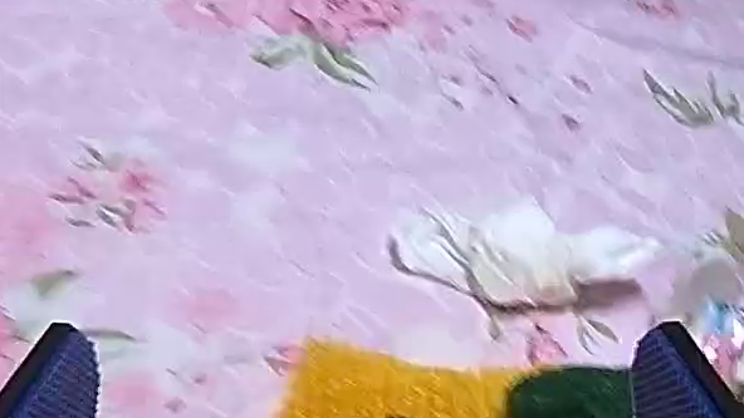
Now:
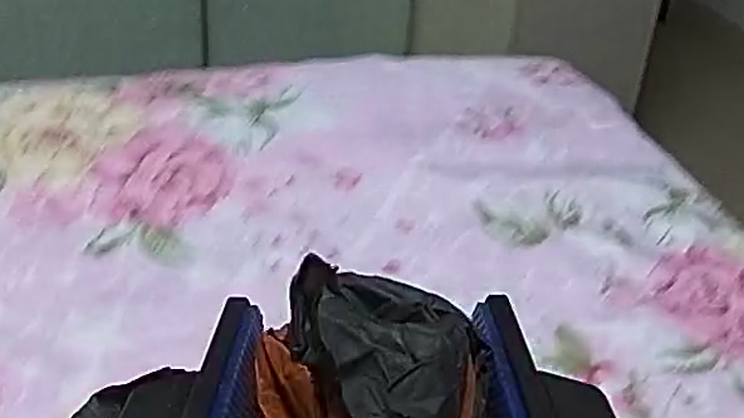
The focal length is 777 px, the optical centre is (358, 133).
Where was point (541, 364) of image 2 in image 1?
[713, 244]
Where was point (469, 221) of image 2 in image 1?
[640, 91]
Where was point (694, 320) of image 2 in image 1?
out of view
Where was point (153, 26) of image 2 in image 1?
out of view
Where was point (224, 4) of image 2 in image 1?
out of view
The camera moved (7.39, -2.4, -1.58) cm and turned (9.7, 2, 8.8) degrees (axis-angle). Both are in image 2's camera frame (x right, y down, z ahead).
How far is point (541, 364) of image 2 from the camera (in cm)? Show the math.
Same point in image 1: (713, 244)
Lens distortion: too large to triangulate
Depth ≈ 32.2 cm
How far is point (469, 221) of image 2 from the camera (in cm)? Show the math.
Same point in image 1: (640, 91)
Lens distortion: too large to triangulate
Depth ≈ 40.4 cm
